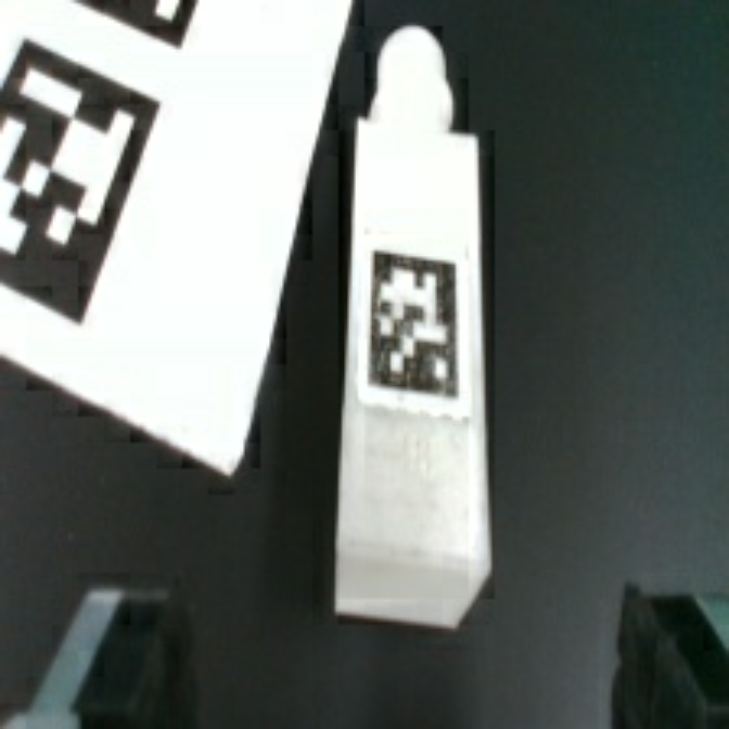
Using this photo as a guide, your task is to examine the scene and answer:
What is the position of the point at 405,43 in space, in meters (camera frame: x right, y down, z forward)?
(0.010, -0.050, 0.146)

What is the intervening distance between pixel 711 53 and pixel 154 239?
0.199 meters

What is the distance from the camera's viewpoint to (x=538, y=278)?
157 millimetres

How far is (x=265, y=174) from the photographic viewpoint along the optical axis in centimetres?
15.9

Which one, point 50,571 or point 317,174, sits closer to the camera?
point 50,571

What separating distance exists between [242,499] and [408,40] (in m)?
0.085

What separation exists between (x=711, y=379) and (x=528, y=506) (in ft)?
0.208

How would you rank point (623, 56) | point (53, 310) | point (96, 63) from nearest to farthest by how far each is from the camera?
point (53, 310)
point (96, 63)
point (623, 56)

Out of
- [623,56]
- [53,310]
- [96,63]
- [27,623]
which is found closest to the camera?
[27,623]

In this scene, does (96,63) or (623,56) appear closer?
(96,63)

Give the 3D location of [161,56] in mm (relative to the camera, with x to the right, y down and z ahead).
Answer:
(-68, -55, 169)

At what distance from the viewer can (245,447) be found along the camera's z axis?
136 millimetres

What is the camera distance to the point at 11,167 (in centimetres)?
15.3

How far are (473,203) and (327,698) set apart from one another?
0.075 metres

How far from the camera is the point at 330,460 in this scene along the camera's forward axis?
13.7cm

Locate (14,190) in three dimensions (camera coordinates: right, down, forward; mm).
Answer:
(-104, -28, 151)

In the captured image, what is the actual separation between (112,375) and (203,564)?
0.039 meters

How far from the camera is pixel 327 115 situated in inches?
6.62

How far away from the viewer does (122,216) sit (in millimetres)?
151

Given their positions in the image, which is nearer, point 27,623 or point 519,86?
point 27,623

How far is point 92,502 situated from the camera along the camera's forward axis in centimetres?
12.9

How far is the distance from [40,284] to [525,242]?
0.463 feet

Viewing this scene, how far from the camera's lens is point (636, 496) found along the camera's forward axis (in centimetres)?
14.0
